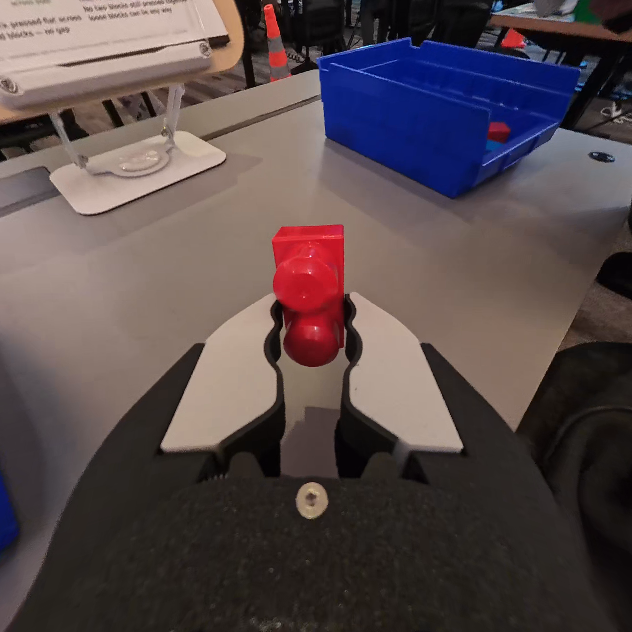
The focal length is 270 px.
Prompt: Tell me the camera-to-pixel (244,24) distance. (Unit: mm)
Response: Pixel (244,24) lies at roughly 2204 millimeters from the camera.

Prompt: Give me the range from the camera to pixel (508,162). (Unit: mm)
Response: The distance between the lens and pixel (508,162) is 342 millimeters.

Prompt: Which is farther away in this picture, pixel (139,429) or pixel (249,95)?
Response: Out of pixel (139,429) and pixel (249,95), the one further from the camera is pixel (249,95).

